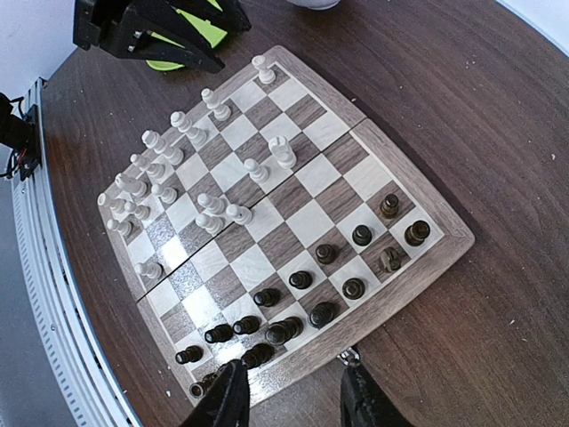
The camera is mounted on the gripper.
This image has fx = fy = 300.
1. Is point <101, 318> nearer the camera than point <312, 389>, or is it the reverse? Tell me briefly.
Should be point <312, 389>.
2. Quick one: point <496, 197> or point <337, 59>, which is farther out from the camera? Tell me briefly.
Point <337, 59> lies farther out.
3. which is nearer, point <549, 235> or point <51, 247>
Tell me briefly.
I'd say point <549, 235>.
4. Depth reading at point <470, 127>? (in centimeters) Tell me briefly.
Estimated at 25.6 centimeters.
5. If I drew a straight line from point <549, 235> to point <101, 318>, how long would it be? (in centimeters) Tell me briefly.
Estimated: 50.1 centimeters.
6. Could you tell me how far apart point <470, 127> and point <337, 59> really are? (in centimeters) Tell me briefly.
I'd say 16.5 centimeters.
